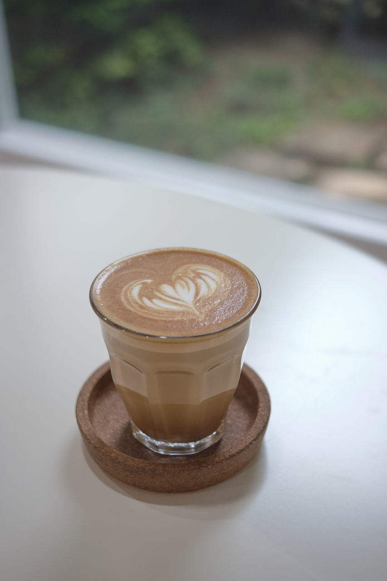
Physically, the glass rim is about eight centimetres in length.
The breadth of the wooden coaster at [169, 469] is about ten centimetres.
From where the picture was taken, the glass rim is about forty-one centimetres away.
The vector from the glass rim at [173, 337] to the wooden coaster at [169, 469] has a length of seven centimetres.
